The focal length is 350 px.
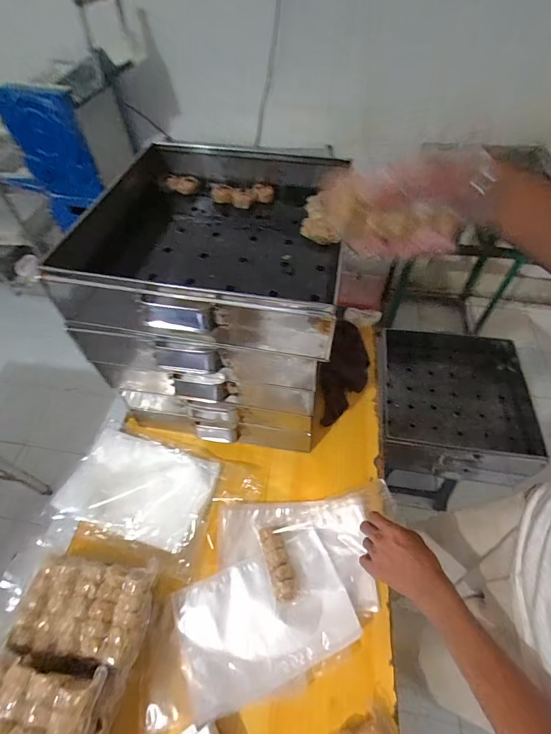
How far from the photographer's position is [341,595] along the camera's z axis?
22.77 inches

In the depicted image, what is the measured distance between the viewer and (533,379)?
1782 millimetres

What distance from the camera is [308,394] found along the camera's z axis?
57.4 centimetres

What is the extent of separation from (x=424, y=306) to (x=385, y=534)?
72.88 inches

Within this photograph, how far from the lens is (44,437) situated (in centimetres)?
155.1

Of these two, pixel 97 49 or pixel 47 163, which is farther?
pixel 47 163

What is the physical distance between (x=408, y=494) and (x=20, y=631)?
125.3 cm

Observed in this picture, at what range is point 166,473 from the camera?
2.203ft

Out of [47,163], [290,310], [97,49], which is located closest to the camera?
[290,310]

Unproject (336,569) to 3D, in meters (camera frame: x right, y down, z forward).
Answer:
(0.104, 0.347, 0.599)

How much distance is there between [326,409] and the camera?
0.788 meters

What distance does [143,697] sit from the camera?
1.732 ft

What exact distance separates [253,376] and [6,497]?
4.723 feet

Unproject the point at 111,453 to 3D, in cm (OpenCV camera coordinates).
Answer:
(-34.8, 18.3, 74.2)

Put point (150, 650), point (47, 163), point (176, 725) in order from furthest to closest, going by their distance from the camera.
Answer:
point (47, 163) → point (150, 650) → point (176, 725)

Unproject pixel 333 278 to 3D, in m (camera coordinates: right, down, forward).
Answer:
(0.095, -0.146, 0.574)

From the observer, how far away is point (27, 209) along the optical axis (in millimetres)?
1555

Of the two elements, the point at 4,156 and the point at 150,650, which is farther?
the point at 4,156

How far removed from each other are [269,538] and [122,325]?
17.15 inches

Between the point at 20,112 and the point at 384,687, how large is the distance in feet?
5.779

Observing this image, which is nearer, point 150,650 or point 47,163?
point 150,650

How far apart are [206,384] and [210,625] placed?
15.40 inches

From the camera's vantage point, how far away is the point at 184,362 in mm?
548
